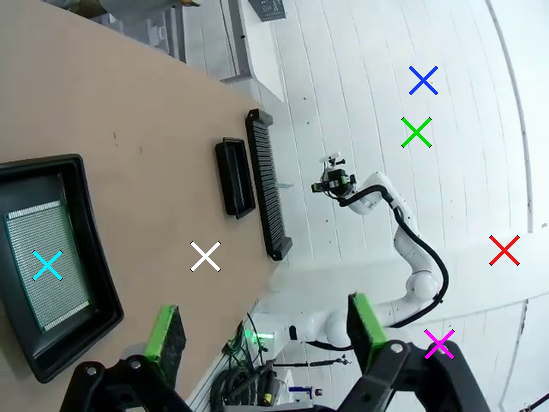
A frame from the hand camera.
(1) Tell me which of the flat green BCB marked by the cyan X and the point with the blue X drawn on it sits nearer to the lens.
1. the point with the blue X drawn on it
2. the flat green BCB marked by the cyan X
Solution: 2
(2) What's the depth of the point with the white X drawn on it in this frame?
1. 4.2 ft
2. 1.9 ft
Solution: 2
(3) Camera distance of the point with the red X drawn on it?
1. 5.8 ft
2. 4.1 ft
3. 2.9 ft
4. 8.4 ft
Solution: 1
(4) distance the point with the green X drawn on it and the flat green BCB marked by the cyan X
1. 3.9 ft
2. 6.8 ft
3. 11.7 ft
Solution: 2
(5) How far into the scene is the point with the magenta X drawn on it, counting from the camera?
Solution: 0.3 ft
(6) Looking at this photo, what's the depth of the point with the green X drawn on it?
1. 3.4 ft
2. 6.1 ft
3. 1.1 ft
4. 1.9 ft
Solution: 2
